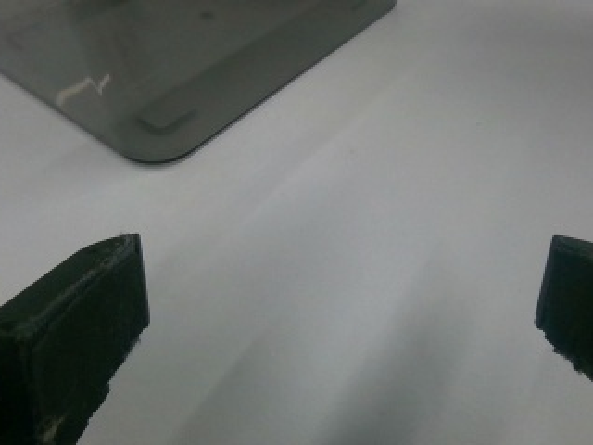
Operator: does the surface at (480, 228) sit further than 0.09m away from the lens
Return a boolean.
Robot: true
Operator: Tell me the distance from the viewpoint to the surface at (592, 58). Give it in meters. Leave out the unit.
Robot: 0.253
Operator: Checking: how far is the surface at (375, 82) from my camera right now? Give it in meters. Leave out the unit.
Robot: 0.224
Operator: So how far away from us is the surface at (525, 286) in this picture? Give it in meters. Leave out the unit.
Robot: 0.152
Operator: Let me know the depth of the surface at (160, 30). Give it in meters. Leave out the unit.
Robot: 0.243
Operator: What's the depth of the surface at (497, 368) in this frame? Give it in meters. Leave out the unit.
Robot: 0.133
Operator: How far into the scene is the surface at (82, 71), counting from the camera? Give it in meters. Leave out the unit.
Robot: 0.215
